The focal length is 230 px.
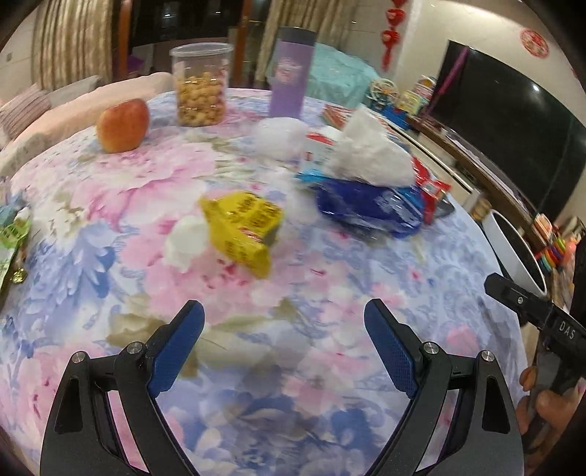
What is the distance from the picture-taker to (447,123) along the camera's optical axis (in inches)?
42.61

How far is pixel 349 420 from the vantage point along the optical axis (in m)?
0.101

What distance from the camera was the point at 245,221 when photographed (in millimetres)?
145

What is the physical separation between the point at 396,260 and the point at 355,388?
12.7 cm

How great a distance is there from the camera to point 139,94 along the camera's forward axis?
3.379 feet

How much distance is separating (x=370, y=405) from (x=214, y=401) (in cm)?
9.7

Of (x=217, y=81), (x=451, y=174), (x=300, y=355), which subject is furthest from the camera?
(x=451, y=174)

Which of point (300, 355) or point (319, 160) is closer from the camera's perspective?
point (300, 355)

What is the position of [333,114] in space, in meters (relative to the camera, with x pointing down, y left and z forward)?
(-0.263, -0.107, 0.411)

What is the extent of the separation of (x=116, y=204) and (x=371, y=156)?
0.804 feet

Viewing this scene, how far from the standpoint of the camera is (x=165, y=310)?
134 millimetres

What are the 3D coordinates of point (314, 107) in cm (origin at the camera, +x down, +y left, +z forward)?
(-34.8, -8.6, 51.4)

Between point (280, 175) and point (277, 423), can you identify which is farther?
point (280, 175)

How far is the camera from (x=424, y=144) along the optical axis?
47.63 inches

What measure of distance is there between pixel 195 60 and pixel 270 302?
1.170ft

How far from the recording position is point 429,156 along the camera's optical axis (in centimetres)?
117.2

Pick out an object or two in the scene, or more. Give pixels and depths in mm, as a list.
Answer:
- white tissue wad (185, 244): 173 mm
- yellow wrapper (245, 223): 144 mm
- floral worktop (110, 190): 194 mm
- blue bag (366, 205): 184 mm

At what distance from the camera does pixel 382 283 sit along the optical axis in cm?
17.7
